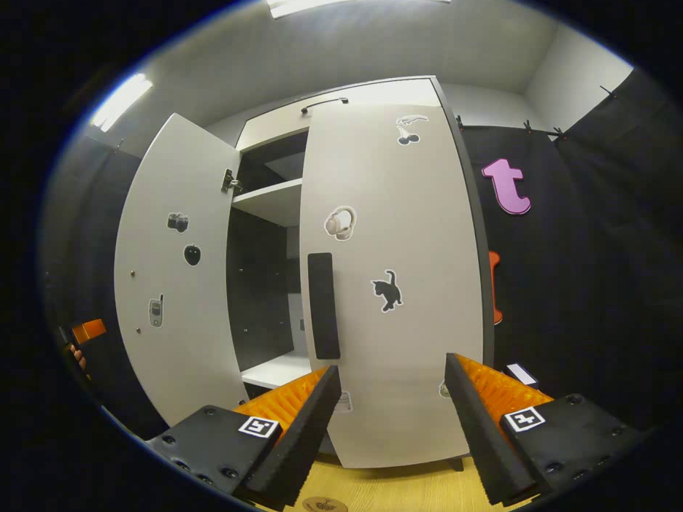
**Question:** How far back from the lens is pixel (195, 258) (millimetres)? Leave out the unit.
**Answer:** 406

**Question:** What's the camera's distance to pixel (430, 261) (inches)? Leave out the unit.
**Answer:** 12.3

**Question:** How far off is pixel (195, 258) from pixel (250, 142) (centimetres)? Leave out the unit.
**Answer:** 35.2

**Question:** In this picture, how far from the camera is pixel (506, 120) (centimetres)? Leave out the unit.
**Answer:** 89.4

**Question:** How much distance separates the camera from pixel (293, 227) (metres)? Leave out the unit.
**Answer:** 0.781

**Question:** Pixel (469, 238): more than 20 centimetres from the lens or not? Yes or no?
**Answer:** Yes.

